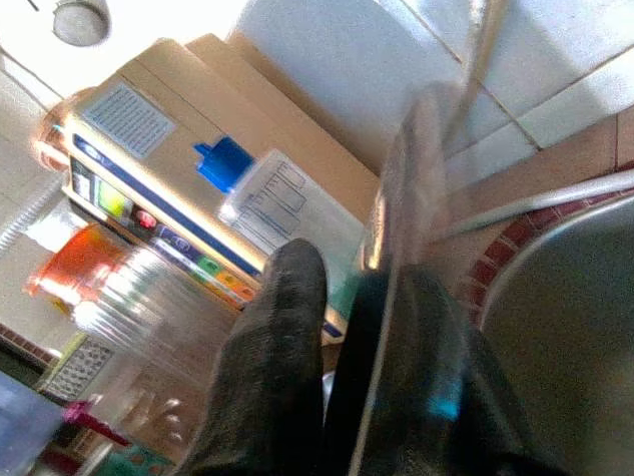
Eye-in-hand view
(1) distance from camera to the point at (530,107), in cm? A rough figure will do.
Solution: 32 cm
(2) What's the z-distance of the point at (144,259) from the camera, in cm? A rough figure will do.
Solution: 36 cm
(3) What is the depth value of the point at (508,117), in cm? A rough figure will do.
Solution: 33 cm
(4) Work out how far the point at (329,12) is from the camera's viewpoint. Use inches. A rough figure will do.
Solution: 13 in
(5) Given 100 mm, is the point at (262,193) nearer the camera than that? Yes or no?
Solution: No
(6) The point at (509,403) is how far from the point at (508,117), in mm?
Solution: 320 mm
